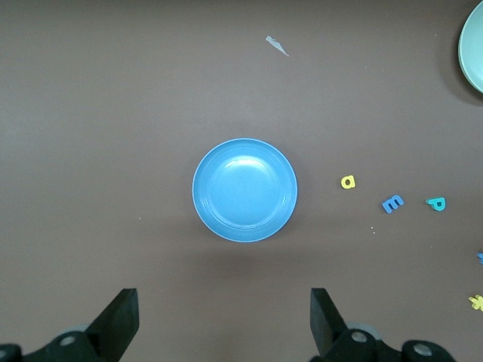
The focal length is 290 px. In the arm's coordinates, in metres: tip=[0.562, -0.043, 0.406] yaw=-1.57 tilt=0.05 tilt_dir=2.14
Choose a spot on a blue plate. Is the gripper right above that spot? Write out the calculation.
Blue plate: at (244, 181)
Going straight down, the gripper lands at: (247, 191)
Error right in the picture ≈ -0.007 m
Error up in the picture ≈ 0.020 m
Picture right, in the arm's axes = (cos(yaw), sin(yaw)) = (cos(-1.57), sin(-1.57)) = (0.001, -1.000)
Picture up, in the arm's axes = (-sin(yaw), cos(yaw)) = (1.000, 0.001)
Move = error right × picture right + error up × picture up = -0.007 × (0.001, -1.000) + 0.020 × (1.000, 0.001) = (0.020, 0.007) m
New position = tip + move = (0.562, -0.043) + (0.020, 0.007) = (0.582, -0.036) m
Length of the move = √(0.020² + 0.007²) = 0.021 m
Lined up (within 0.02 m)? 0.021 ≥ 0.02, so no
